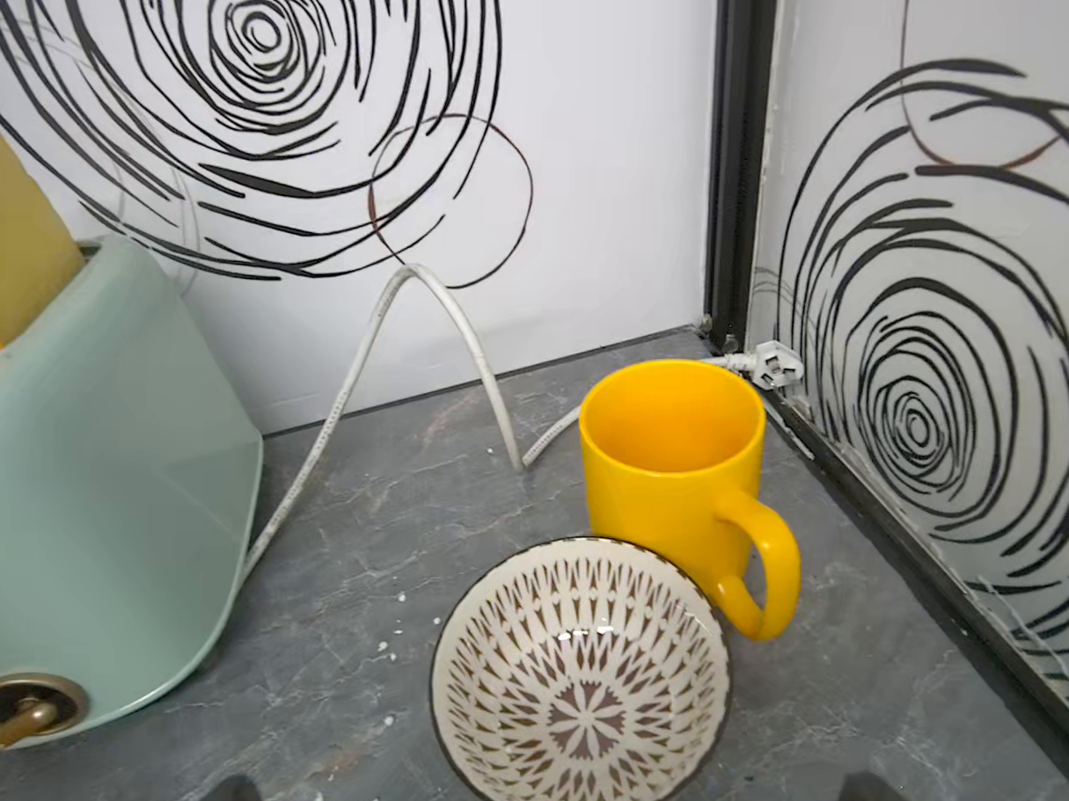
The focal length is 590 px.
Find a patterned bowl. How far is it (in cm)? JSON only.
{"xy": [578, 691], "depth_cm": 26.3}
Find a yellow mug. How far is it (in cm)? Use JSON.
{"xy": [671, 419], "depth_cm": 29.3}
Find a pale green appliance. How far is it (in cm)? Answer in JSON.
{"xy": [26, 504], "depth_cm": 22.5}
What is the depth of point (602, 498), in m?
0.260
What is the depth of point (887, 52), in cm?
30.8
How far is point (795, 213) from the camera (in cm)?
42.1
